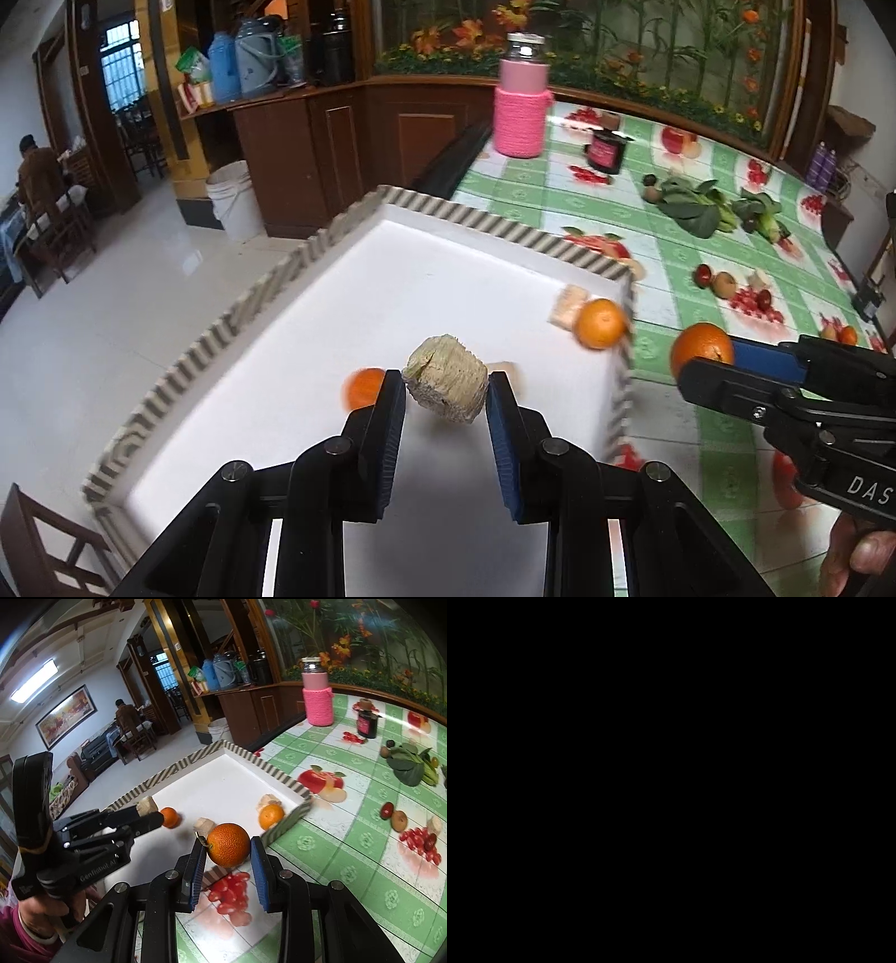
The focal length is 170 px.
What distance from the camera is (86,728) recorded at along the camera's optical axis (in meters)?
3.281

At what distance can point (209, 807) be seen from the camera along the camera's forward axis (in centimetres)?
26.8

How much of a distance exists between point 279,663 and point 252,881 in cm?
148.0

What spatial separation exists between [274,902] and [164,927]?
0.153ft

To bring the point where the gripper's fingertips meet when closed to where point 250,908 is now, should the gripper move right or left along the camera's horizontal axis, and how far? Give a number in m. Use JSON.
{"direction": "right", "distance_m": 0.025}

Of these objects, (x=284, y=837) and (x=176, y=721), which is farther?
(x=176, y=721)

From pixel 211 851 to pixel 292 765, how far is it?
251 mm

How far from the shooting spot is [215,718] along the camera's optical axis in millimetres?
1977

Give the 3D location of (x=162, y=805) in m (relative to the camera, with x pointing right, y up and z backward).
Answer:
(-0.114, -0.013, -0.299)

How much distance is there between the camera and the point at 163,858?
22.0cm

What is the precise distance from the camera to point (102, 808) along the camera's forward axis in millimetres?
2106

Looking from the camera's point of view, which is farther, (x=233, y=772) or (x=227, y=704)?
(x=227, y=704)

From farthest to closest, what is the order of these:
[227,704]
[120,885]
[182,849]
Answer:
1. [227,704]
2. [182,849]
3. [120,885]

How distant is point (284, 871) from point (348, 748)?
13.33 inches

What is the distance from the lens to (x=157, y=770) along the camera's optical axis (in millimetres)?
2284

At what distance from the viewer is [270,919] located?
0.136 metres

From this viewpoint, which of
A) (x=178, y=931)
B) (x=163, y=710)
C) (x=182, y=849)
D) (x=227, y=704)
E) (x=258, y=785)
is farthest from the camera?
(x=163, y=710)

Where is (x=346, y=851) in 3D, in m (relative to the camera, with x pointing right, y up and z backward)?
(0.142, -0.062, -0.158)

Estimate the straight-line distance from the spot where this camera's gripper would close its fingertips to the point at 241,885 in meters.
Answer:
0.076

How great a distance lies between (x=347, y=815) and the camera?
189 millimetres

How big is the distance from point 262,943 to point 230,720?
5.731 feet

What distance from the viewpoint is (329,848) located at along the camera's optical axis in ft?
0.557

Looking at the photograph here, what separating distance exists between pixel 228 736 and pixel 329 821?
1790 millimetres

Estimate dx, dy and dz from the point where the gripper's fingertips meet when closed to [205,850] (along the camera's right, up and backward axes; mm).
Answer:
(-14, 3, 22)

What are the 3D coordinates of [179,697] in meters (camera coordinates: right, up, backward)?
(-1.112, 2.458, -3.618)

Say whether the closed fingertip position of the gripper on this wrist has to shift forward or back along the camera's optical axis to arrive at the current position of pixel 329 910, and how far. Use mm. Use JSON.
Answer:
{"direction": "back", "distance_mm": 76}

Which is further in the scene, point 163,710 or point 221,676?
point 163,710
